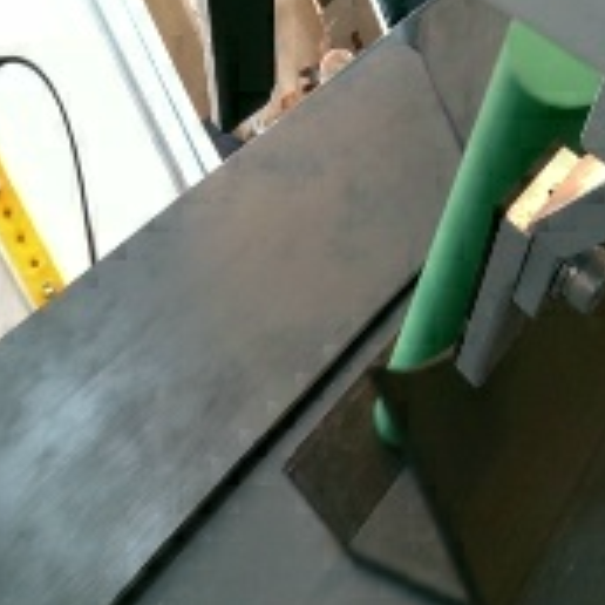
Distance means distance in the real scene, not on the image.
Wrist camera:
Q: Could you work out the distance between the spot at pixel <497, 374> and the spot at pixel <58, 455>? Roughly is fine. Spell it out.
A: thirty-one centimetres
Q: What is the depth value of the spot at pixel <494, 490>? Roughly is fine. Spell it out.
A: seventeen centimetres
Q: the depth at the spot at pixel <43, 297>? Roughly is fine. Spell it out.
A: fifty centimetres
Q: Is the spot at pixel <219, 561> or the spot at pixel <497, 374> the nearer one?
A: the spot at pixel <497, 374>
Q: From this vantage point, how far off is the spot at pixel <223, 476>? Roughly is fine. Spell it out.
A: thirty-six centimetres
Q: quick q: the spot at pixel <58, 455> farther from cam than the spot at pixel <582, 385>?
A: yes
